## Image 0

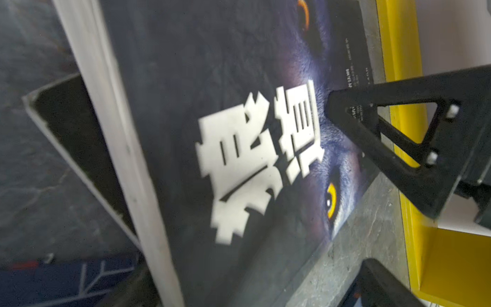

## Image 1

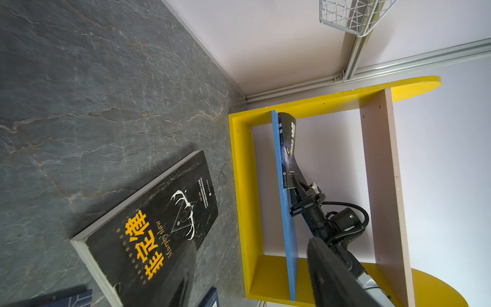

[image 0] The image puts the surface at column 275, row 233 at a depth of 112 mm.
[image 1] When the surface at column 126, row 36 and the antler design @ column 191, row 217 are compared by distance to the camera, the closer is the surface at column 126, row 36.
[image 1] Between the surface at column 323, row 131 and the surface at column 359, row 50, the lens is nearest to the surface at column 359, row 50.
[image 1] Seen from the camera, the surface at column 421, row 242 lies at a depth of 567 mm.
